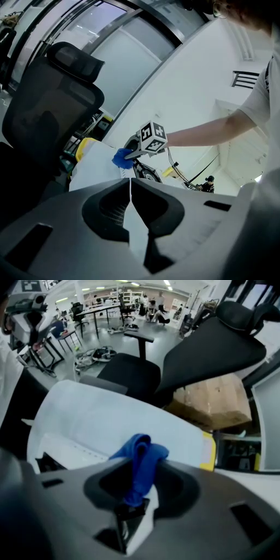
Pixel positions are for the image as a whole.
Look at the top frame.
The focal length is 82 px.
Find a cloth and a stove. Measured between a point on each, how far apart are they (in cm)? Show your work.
Cloth: pixel (120, 159), depth ≈ 35.4 cm
Stove: pixel (144, 172), depth ≈ 38.6 cm
Offset in the image plane ≈ 13.3 cm
Depth offset = 38.6 - 35.4 = 3.2 cm
Total distance = √(offset in the image plane² + depth offset²) = √(13.3² + 3.2²) = 13.7 cm
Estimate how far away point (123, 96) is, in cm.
120.2
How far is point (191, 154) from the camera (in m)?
1.654
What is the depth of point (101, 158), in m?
0.400
